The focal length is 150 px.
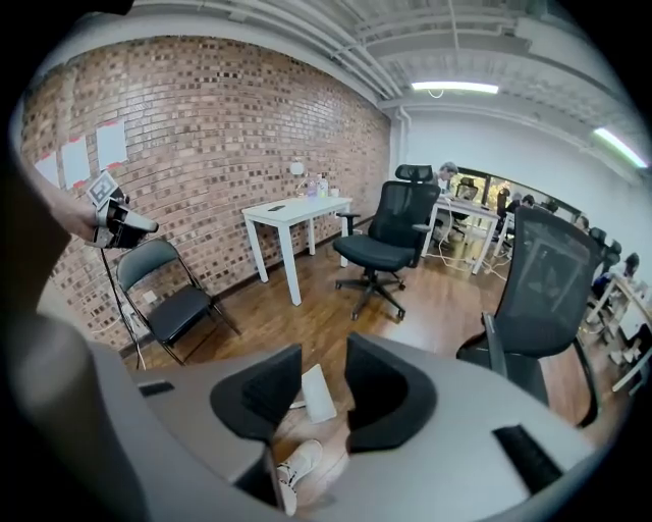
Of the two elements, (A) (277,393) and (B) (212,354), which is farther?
(B) (212,354)

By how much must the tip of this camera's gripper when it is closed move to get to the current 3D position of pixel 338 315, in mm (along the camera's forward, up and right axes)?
(1054, -394, 116)

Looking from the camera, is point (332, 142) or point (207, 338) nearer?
point (207, 338)

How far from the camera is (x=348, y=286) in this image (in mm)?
1443

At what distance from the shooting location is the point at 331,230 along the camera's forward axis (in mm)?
2314

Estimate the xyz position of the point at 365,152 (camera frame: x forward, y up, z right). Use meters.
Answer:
(2.337, 1.879, 0.711)

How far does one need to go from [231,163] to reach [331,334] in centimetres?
154.8

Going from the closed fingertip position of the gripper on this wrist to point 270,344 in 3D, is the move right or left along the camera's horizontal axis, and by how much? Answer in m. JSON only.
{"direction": "left", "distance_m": 0.372}

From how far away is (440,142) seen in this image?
231.0 cm

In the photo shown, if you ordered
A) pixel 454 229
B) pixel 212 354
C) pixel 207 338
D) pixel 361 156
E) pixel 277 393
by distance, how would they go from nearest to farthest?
pixel 277 393 → pixel 212 354 → pixel 207 338 → pixel 361 156 → pixel 454 229

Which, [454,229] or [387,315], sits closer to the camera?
[387,315]

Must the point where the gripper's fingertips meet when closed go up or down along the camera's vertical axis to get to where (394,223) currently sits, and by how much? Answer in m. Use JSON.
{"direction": "up", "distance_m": 0.343}

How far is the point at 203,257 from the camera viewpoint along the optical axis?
1089 millimetres

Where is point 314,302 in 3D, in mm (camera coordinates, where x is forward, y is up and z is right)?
(1295, -377, -92)

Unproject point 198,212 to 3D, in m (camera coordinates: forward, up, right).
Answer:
(0.959, 0.359, -0.981)

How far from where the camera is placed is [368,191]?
9.198 feet

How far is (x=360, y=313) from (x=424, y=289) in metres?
0.730

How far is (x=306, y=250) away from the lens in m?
2.025

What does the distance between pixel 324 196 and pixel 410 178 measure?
31.39 inches

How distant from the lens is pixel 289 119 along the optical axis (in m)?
1.217

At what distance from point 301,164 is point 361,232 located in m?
1.590

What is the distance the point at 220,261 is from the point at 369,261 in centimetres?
124.4

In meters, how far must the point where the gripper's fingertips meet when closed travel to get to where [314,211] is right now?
1.017

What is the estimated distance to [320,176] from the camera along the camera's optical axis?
1.161m

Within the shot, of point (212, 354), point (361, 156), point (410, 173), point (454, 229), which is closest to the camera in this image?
point (212, 354)

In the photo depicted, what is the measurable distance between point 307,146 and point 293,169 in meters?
0.417

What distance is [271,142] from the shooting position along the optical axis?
1193 millimetres
